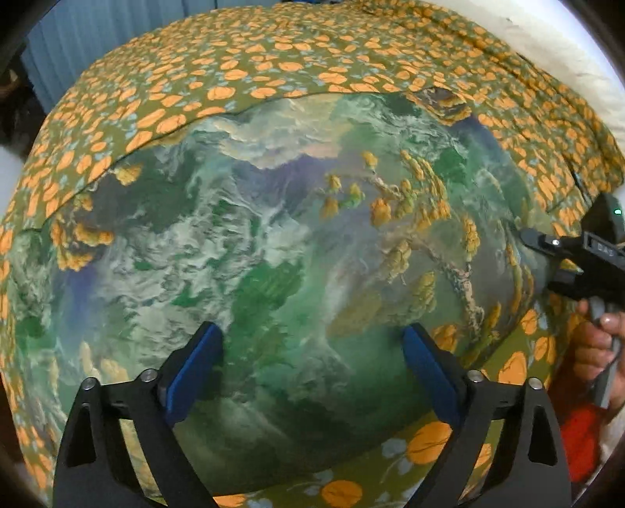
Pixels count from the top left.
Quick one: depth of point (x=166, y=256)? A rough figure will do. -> About 11 cm
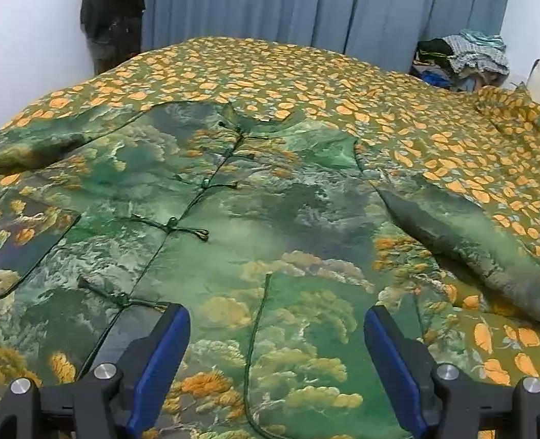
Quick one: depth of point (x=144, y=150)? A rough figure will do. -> About 42 cm
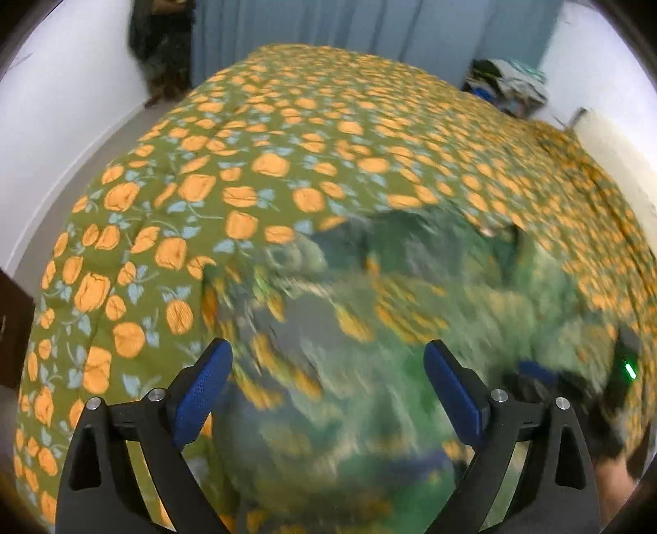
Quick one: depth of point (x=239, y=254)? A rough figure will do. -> About 23 cm
